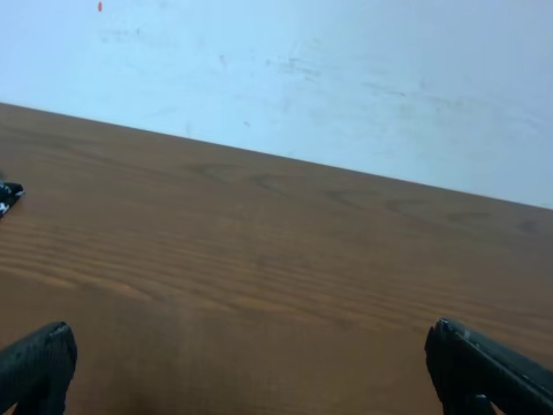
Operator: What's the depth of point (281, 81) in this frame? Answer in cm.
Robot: 56.0 cm.
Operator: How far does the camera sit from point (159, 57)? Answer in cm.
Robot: 53.1 cm.
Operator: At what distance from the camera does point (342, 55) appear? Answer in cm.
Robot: 54.8 cm.
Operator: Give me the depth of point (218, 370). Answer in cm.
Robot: 27.1 cm.
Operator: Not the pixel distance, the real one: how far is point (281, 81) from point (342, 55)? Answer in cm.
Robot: 9.4 cm.
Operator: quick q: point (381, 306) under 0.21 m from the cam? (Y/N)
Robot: N.
